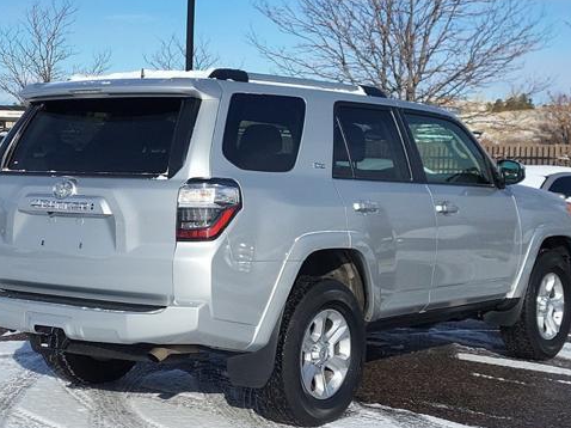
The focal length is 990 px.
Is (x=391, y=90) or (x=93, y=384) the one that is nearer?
(x=93, y=384)

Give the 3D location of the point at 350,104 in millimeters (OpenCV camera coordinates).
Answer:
(403, -677, 6168)

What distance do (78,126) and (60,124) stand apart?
0.50 ft

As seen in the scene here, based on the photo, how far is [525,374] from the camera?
23.6 ft

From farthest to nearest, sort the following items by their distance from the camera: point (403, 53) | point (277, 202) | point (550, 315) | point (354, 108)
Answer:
point (403, 53) → point (550, 315) → point (354, 108) → point (277, 202)

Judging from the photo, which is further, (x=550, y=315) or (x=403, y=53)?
(x=403, y=53)

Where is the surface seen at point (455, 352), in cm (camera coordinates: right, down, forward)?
(136, 110, 797)

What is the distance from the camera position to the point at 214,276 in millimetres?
4948

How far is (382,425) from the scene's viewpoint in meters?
5.66

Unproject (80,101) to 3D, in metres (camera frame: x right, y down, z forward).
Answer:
(-1.17, -0.64, 5.63)

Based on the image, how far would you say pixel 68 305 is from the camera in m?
5.25

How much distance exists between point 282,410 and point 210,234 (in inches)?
44.9

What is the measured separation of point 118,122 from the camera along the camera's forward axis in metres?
5.40

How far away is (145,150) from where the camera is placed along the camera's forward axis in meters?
5.25

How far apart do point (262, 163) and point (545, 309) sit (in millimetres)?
3483

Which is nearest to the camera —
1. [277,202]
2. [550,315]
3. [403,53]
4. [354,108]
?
[277,202]

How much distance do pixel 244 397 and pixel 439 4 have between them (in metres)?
16.5

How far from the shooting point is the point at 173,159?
5.07 m

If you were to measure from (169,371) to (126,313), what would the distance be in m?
1.98

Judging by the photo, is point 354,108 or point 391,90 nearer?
point 354,108

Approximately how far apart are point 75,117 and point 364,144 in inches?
69.8

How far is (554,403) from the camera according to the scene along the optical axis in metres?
6.35

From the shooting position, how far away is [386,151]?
6.37 m
